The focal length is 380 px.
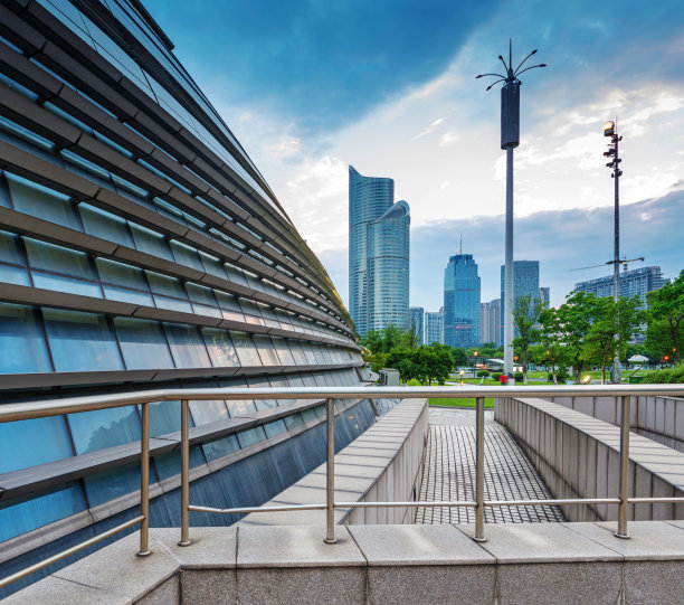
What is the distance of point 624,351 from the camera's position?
3288 cm

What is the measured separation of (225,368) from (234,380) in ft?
2.93

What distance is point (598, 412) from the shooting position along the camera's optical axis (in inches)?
615

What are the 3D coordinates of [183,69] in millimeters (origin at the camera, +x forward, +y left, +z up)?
(14844, 6103, 8971)

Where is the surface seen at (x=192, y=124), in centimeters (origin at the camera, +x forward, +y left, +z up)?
(1241, 481, 573)

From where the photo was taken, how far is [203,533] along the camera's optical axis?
264 centimetres

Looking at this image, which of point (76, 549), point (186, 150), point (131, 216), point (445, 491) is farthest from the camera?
point (445, 491)

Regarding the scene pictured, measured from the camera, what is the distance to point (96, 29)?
871 centimetres

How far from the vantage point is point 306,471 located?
1023 cm

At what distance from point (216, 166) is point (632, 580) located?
12044 millimetres

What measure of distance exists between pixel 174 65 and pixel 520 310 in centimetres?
4529

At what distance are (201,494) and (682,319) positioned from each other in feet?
134

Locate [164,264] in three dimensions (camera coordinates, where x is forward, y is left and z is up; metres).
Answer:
(8.27, 3.81, 0.82)

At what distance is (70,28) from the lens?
7371mm

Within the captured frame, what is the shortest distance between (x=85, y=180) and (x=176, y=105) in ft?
22.3

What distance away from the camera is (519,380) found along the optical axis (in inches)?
2327

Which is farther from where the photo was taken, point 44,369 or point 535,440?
point 535,440

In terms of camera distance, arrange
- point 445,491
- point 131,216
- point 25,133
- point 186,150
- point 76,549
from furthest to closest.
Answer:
point 445,491 > point 186,150 > point 131,216 > point 25,133 > point 76,549

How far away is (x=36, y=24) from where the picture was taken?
634 centimetres

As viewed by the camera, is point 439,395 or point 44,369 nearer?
point 439,395

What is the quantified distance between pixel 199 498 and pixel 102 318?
11.7 feet

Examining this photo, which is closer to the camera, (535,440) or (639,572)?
(639,572)

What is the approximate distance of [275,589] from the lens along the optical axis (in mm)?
2266
